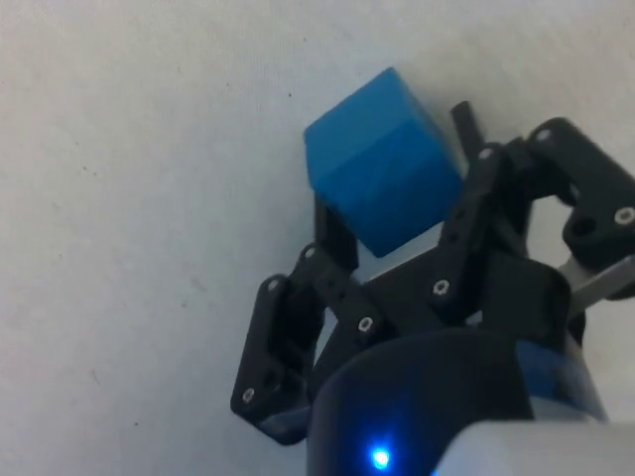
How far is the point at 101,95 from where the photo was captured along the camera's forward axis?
25.9 centimetres

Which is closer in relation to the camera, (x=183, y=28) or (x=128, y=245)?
(x=183, y=28)

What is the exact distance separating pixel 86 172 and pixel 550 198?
0.739ft

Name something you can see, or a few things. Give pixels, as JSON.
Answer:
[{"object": "blue block", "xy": [381, 178]}]

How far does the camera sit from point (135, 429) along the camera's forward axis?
40.0 centimetres

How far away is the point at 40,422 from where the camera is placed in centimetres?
39.1

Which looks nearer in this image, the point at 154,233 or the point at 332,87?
the point at 332,87

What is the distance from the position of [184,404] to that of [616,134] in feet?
0.953

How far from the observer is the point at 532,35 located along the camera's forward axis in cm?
25.2

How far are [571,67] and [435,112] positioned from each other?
0.197 feet

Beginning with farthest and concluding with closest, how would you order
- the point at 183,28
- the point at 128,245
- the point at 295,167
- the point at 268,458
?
1. the point at 268,458
2. the point at 128,245
3. the point at 295,167
4. the point at 183,28

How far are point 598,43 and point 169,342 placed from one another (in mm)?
267

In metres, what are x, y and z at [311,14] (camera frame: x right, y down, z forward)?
(-0.003, -0.094, 0.243)

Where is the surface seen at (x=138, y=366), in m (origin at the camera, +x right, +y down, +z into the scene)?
(-0.108, 0.070, 0.363)

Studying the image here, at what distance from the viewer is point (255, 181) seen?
28.8cm

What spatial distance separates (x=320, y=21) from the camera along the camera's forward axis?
0.244 meters

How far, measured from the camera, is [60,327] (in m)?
0.340

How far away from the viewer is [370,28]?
0.811ft
